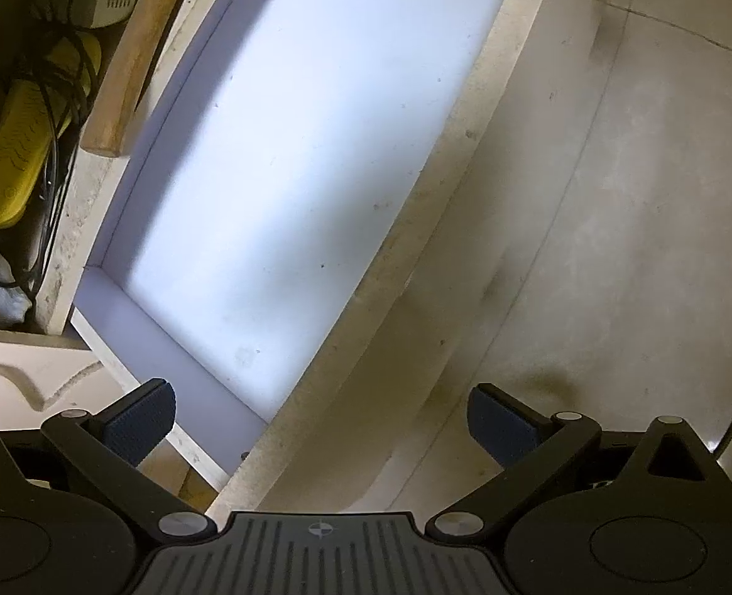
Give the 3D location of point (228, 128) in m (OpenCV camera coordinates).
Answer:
(-0.099, -0.124, 0.316)

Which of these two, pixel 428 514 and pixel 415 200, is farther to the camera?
pixel 428 514

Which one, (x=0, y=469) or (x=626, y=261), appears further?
(x=626, y=261)

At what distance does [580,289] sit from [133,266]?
0.336 metres

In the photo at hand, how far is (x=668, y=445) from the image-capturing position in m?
0.081

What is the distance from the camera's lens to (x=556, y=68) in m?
0.171

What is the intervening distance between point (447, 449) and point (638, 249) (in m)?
0.194

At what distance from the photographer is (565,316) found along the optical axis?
298 millimetres

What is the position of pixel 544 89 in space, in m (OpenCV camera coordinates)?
(0.075, -0.084, 0.169)

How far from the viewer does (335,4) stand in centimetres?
28.9

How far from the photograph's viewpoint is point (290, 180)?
0.287 meters

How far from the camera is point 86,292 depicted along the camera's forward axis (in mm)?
299

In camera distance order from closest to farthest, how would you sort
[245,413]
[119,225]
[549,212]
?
[245,413] < [549,212] < [119,225]

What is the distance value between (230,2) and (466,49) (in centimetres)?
22.5

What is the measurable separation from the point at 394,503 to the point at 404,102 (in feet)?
0.932

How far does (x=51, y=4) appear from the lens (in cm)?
22.4

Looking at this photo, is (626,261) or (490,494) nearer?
(490,494)

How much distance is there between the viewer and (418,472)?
0.331 metres

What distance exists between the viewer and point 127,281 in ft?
1.125

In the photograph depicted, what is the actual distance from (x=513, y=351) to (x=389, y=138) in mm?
165

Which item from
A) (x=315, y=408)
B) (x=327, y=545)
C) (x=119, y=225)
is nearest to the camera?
(x=327, y=545)

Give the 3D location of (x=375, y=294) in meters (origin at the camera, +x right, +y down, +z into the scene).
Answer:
(0.003, -0.001, 0.158)

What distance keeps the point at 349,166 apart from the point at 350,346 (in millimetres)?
148
